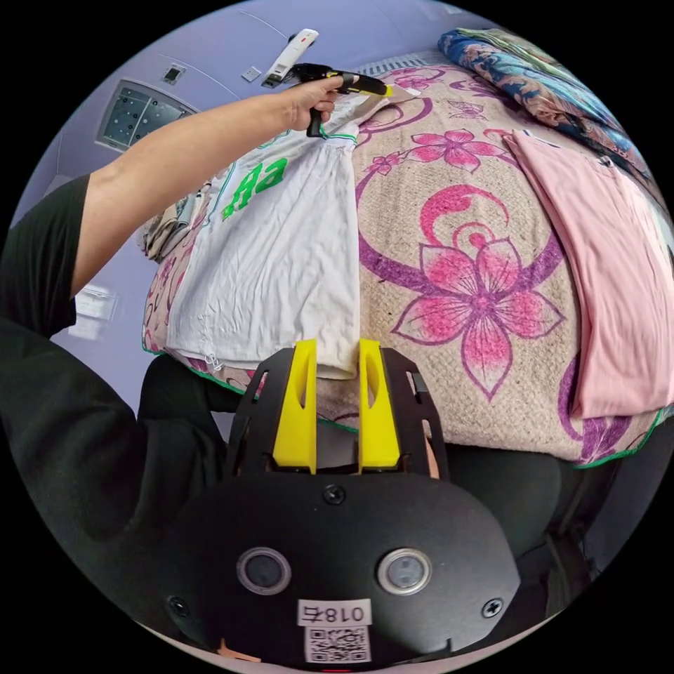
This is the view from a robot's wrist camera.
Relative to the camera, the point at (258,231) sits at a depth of 27.7 cm.
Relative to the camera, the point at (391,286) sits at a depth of 15.8 cm.
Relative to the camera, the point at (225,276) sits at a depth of 29.4 cm.
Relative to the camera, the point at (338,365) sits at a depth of 17.0 cm.
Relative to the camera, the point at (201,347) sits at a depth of 30.7 cm.
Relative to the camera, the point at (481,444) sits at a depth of 11.4 cm.
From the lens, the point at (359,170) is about 20.7 cm away.
